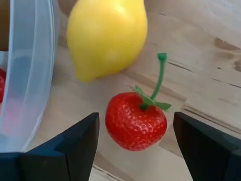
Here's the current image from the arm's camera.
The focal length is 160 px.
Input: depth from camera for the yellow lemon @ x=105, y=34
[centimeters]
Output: 8.1 centimeters
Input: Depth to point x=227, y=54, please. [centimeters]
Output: 10.6 centimeters
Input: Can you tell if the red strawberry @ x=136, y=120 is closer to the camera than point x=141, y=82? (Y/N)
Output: Y
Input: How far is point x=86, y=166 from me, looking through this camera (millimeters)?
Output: 80 millimeters
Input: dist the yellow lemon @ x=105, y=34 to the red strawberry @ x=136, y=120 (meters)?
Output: 0.048 meters
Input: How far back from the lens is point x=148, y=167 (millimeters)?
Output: 134 millimeters
